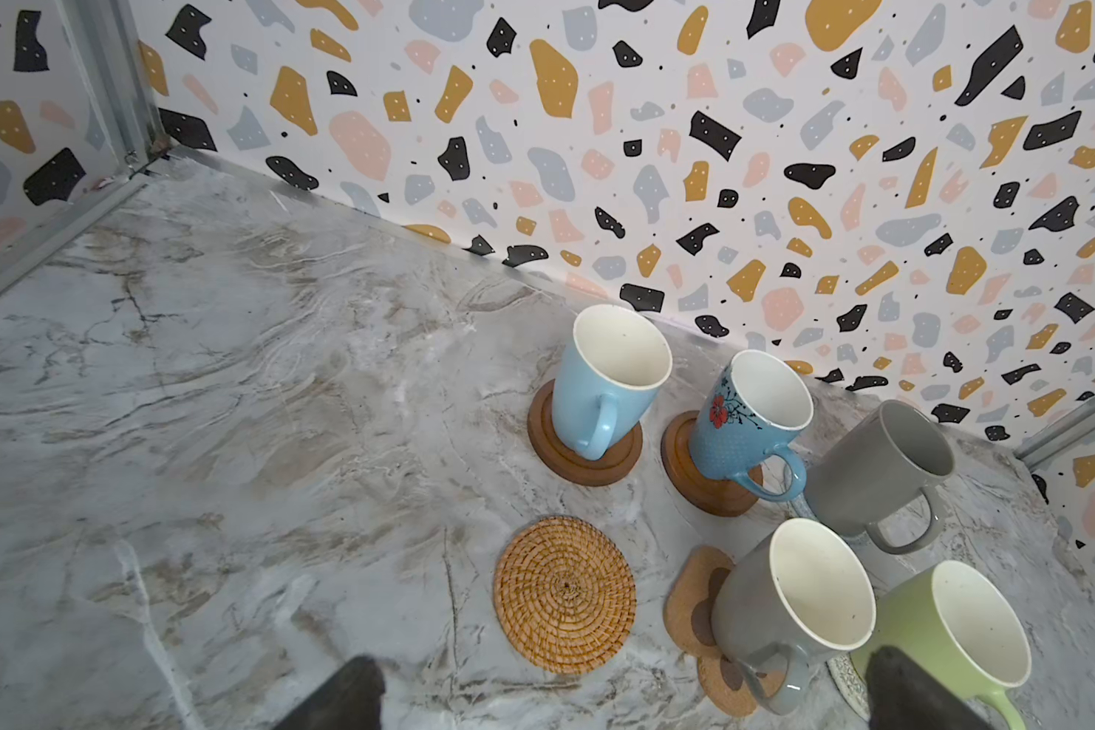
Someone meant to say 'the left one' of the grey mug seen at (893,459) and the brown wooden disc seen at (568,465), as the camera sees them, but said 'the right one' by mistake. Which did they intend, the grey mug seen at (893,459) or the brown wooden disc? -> the brown wooden disc
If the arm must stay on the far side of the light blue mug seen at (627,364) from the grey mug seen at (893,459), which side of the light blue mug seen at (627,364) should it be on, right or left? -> left
